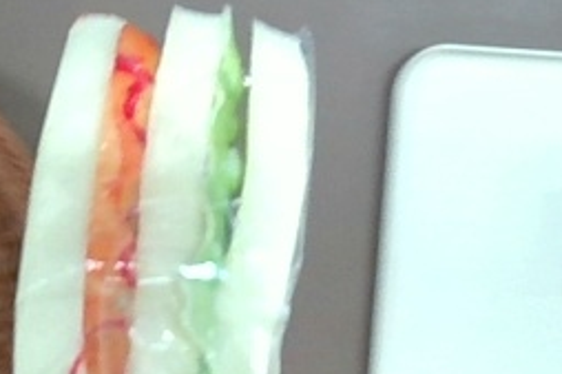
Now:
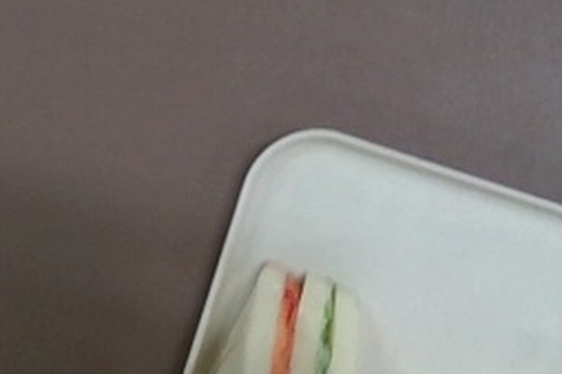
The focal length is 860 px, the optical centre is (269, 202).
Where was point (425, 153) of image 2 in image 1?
[502, 43]
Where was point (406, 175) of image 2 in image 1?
[494, 61]
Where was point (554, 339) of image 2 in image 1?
out of view
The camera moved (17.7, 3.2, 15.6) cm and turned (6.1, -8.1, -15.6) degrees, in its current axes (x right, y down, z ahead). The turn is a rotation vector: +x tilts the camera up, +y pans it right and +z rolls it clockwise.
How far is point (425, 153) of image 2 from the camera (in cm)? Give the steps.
Same point in image 1: (502, 43)
Lens distortion: small
With the camera's turn undone = (502, 43) rotated by (-6.1, 8.1, 15.6) degrees = (658, 217)
Disparity in x = 658 − 425 = 233 px
Pixels from centre = 658 − 269 = 389 px
Depth = (focal length × move right − pixels from centre × move ahead) ÷ disparity = (860 × 17.7 − 389 × 15.6) ÷ 233 = (15222 − 6068.4) ÷ 233 = 9153.6 ÷ 233 = 39.3 cm
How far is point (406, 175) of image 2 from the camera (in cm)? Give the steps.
Same point in image 1: (494, 61)
Lens distortion: small
With the camera's turn undone = (494, 61) rotated by (-6.1, 8.1, 15.6) degrees = (645, 233)
Disparity in x = 645 − 406 = 239 px
Pixels from centre = 645 − 269 = 376 px
Depth = (focal length × move right − pixels from centre × move ahead) ÷ disparity = (860 × 17.7 − 376 × 15.6) ÷ 239 = (15222 − 5865.6) ÷ 239 = 9356.4 ÷ 239 = 39.1 cm
